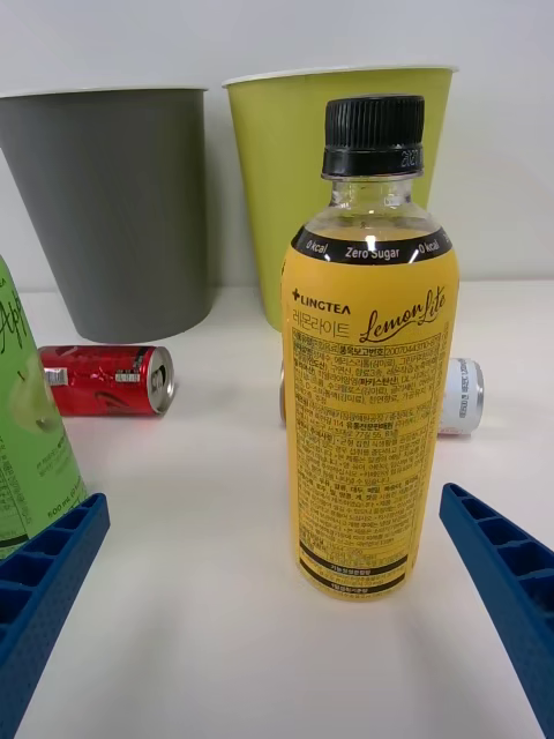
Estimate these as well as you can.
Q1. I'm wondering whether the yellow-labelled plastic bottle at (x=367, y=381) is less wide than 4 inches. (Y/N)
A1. Y

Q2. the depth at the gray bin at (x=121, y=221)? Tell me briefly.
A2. The depth is 16.0 inches.

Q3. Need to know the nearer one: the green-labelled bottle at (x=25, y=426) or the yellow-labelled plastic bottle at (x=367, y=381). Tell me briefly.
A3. Should be the yellow-labelled plastic bottle.

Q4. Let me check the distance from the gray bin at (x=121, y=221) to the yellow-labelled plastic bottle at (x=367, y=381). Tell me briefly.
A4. Somewhere around 13.3 inches.

